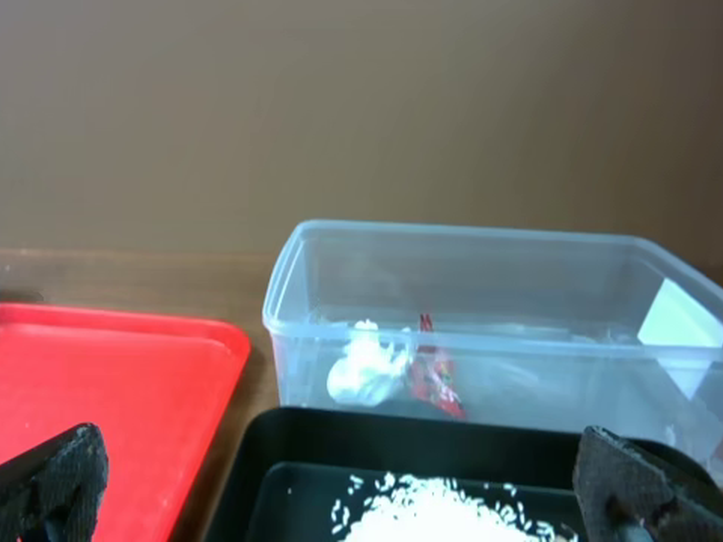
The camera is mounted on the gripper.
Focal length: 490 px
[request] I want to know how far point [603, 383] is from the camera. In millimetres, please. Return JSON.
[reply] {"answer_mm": 298}
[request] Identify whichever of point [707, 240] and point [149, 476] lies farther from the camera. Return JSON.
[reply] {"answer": "point [707, 240]"}
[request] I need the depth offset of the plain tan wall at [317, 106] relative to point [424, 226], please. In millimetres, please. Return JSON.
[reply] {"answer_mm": 111}
